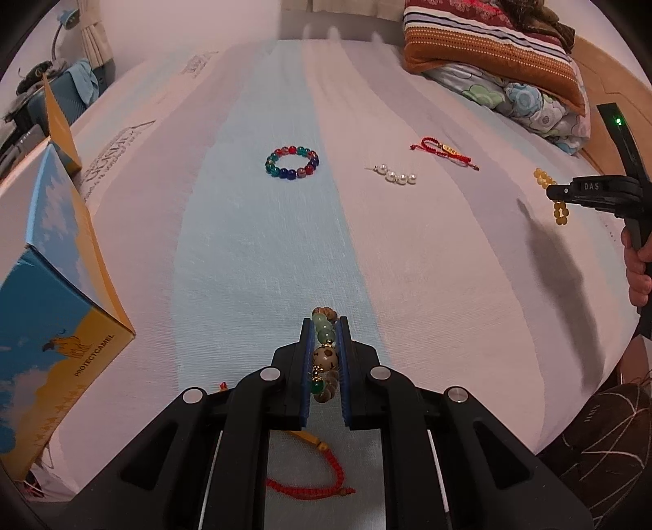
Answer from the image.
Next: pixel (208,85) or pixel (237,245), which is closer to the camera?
pixel (237,245)

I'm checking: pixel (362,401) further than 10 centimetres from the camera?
no

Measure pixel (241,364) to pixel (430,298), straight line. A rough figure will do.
approx. 15 centimetres

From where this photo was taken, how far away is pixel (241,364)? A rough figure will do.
approx. 15 centimetres

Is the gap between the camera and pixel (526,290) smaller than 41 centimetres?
yes

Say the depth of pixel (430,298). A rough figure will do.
approx. 19 centimetres

